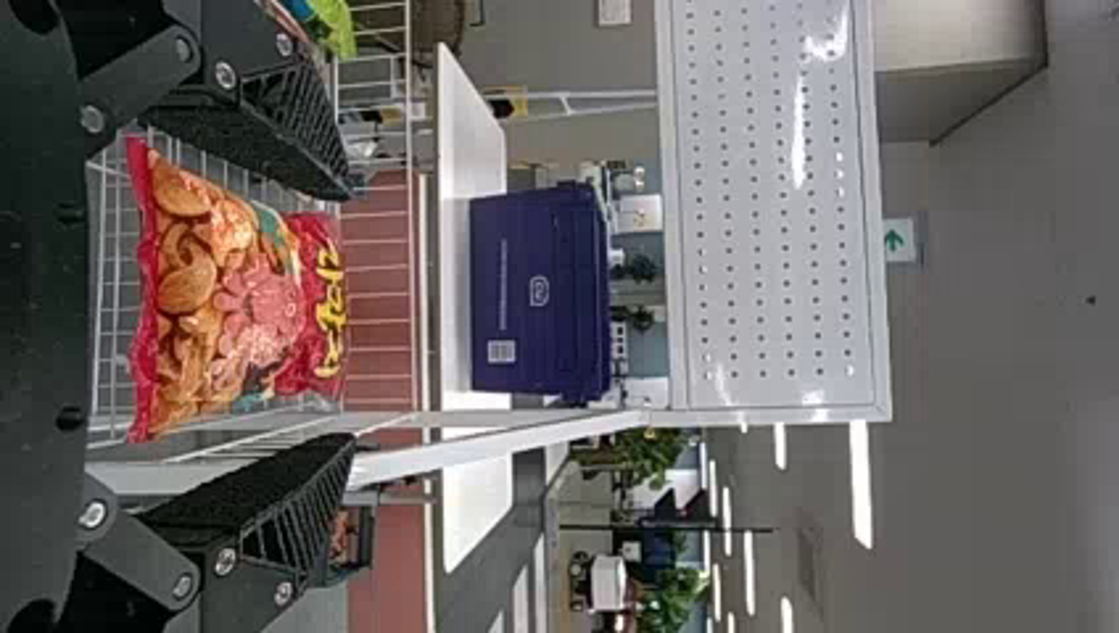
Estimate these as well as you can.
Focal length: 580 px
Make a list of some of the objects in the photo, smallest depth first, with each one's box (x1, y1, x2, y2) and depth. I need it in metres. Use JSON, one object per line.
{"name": "red snack bag", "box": [127, 140, 346, 440], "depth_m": 0.379}
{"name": "white perforated metal panel", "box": [657, 0, 889, 422], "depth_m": 0.516}
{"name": "dark blue storage box", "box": [470, 185, 610, 404], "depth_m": 1.423}
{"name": "green exit sign", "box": [884, 216, 918, 264], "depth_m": 2.960}
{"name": "green potted plant", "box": [575, 427, 686, 491], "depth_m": 8.846}

